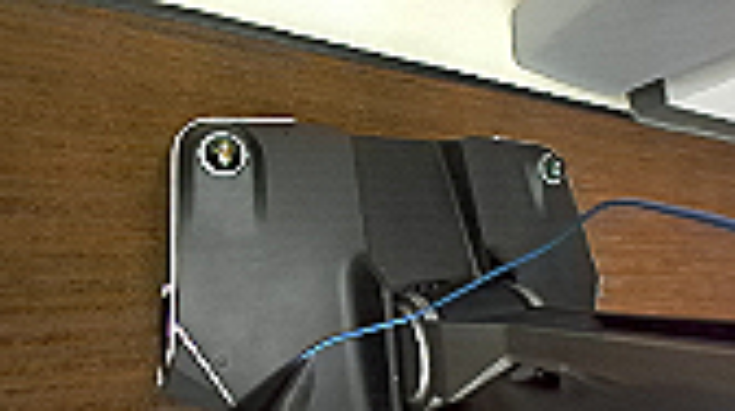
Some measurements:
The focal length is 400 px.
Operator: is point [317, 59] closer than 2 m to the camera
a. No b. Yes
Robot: b.
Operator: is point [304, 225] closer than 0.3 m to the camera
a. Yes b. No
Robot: b.
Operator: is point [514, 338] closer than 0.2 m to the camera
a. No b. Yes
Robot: a.
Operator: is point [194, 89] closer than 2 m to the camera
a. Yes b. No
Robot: a.
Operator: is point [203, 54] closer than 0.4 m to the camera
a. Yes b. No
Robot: b.
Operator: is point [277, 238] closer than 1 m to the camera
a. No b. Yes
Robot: b.
